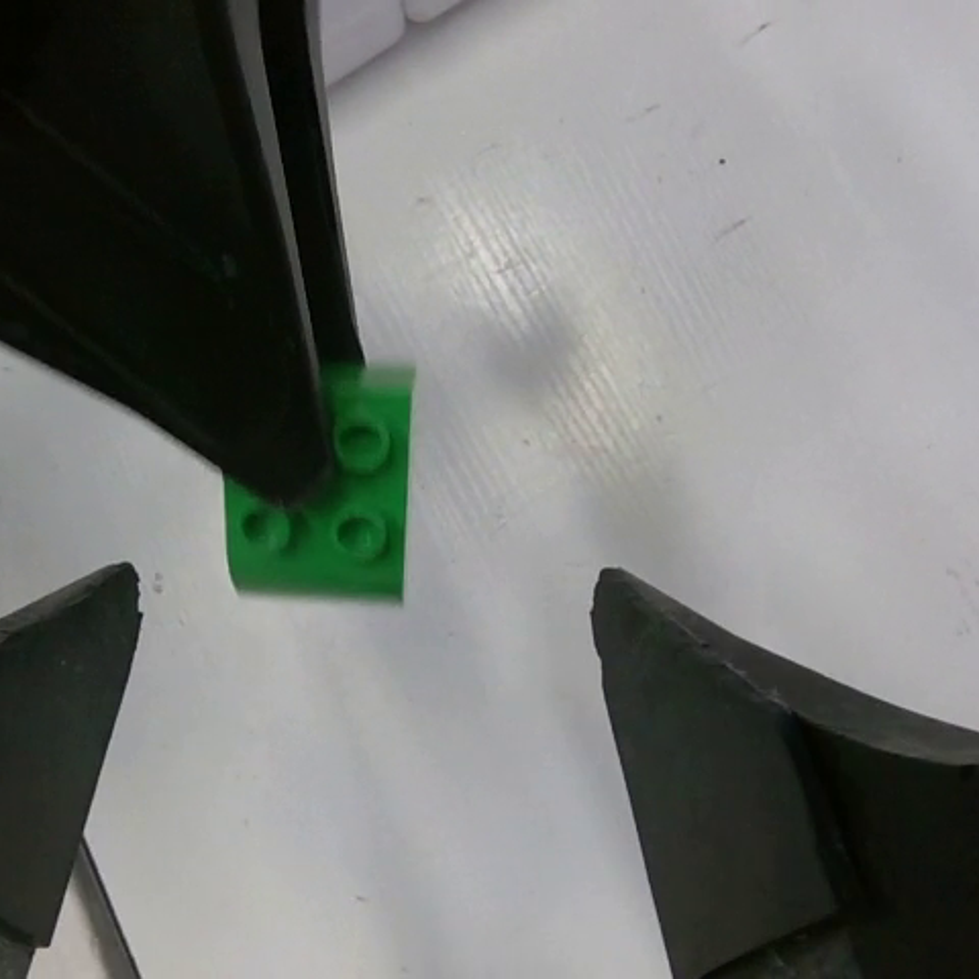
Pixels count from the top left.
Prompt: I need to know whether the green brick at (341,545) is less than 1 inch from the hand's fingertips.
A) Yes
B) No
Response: A)

